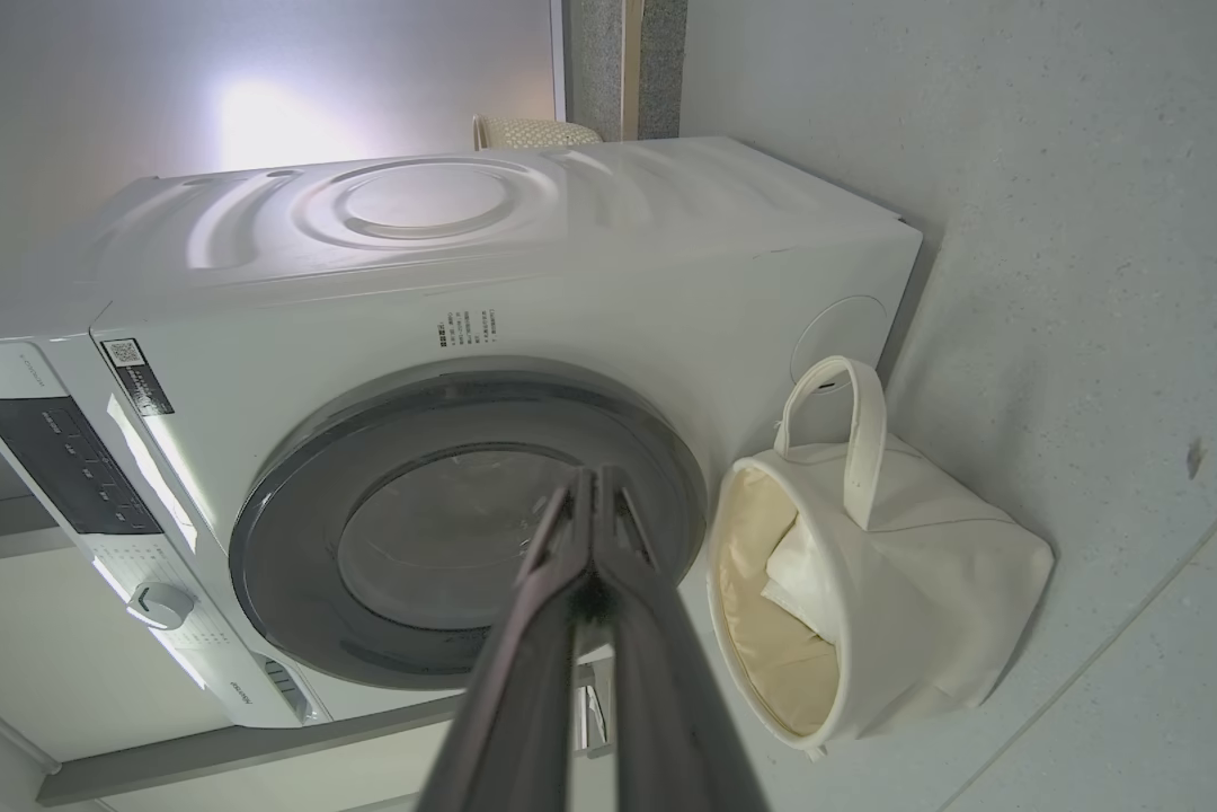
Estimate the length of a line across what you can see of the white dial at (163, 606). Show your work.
Physical size ≈ 5.2 cm
Opposite edges: (134, 591), (185, 618)
Size in the image = sqrt((185 - 134)^2 + (618 - 591)^2) = 58 px
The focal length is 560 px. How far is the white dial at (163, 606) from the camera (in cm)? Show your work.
Depth = focal length * physical size / size in the image = 560 * 5.2 / 58 = 50.2 cm
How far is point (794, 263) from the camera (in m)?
0.478
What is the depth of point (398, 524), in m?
0.573
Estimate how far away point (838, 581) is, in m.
0.389
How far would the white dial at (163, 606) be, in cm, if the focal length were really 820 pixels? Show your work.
Depth = focal length * physical size / size in the image = 820 * 5.2 / 58 = 73.5 cm
